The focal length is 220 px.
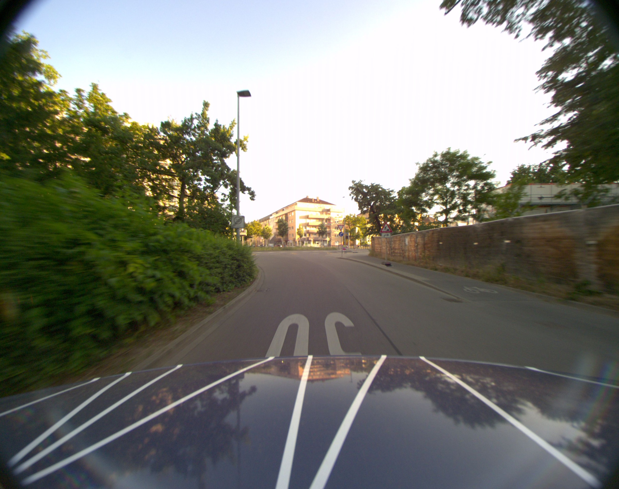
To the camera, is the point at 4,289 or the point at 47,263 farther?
the point at 47,263

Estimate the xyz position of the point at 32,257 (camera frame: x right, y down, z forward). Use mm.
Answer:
(-2815, 103, 2198)

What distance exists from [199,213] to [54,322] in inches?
333

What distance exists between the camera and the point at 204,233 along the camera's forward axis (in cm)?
931

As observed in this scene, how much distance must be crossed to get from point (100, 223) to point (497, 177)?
18140mm

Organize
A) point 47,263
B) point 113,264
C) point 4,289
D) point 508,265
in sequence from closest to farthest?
point 4,289 → point 47,263 → point 113,264 → point 508,265

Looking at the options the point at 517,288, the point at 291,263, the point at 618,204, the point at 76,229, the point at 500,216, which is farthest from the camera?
the point at 291,263

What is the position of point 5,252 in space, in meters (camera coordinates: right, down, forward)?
(-2.86, 0.05, 2.03)

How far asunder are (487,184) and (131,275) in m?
16.7

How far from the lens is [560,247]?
6.10 m

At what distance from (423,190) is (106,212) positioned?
14882 mm

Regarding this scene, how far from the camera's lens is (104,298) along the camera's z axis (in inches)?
114

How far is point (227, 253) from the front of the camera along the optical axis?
7297mm

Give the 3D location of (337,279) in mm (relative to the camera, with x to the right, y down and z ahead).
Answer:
(1281, 1526, 10282)

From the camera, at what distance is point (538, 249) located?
6.69 metres

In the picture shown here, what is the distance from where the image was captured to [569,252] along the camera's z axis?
5861 millimetres

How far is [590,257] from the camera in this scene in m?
5.38

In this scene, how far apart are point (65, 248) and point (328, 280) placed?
843 centimetres

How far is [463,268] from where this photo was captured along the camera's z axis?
9.83m

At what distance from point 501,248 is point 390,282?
4.17 meters

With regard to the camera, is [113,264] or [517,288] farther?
[517,288]

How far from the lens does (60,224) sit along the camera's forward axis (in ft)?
8.20
